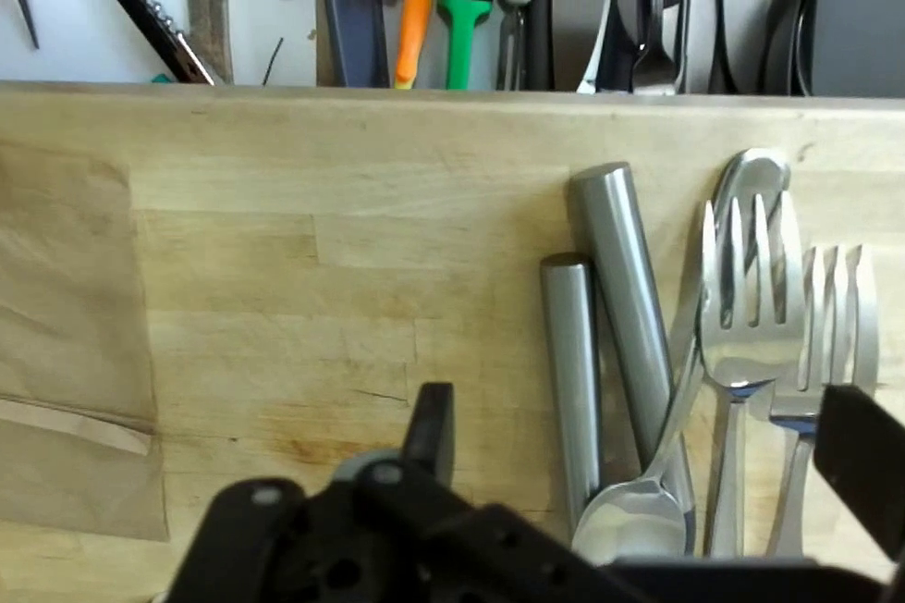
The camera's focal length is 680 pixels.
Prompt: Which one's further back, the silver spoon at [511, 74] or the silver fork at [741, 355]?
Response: silver spoon

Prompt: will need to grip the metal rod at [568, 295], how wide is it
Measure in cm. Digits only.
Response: 1.9

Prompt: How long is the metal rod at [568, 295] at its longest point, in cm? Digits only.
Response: 11.1

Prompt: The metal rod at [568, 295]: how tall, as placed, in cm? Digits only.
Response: 3.0

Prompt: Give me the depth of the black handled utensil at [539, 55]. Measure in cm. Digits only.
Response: 40.5

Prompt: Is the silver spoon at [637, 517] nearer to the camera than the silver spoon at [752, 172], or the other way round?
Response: silver spoon at [752, 172]

